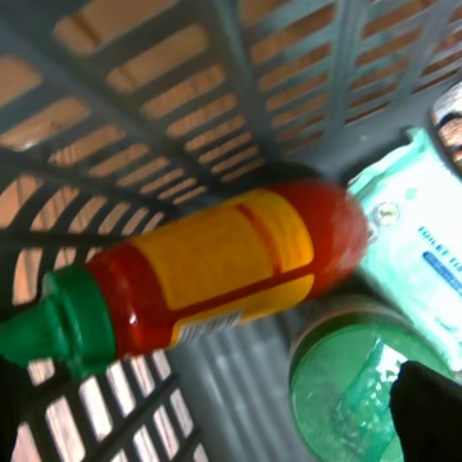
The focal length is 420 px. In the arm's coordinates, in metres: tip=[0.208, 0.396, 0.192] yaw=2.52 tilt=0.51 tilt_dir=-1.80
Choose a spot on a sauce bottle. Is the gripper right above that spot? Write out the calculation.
Sauce bottle: at (225, 267)
Spot straight below the gripper: (238, 320)
Error right in the image ≈ -0.005 m
Error up in the image ≈ 0.021 m
Image right, in the arm's axes = (cos(yaw), sin(yaw)) = (cos(2.52), sin(2.52)) = (-0.813, 0.582)
Image up, in the arm's axes = (-sin(yaw), cos(yaw)) = (-0.582, -0.813)
Move = error right × image right + error up × image up = -0.005 × (-0.813, 0.582) + 0.021 × (-0.582, -0.813) = (-0.008, -0.020) m
New position = tip + move = (0.208, 0.396) + (-0.008, -0.020) = (0.200, 0.376) m
Distance to move = √((-0.008)² + (-0.020)²) = 0.022 m
Lined up (within 0.02 m)? 0.022 ≥ 0.02, so no
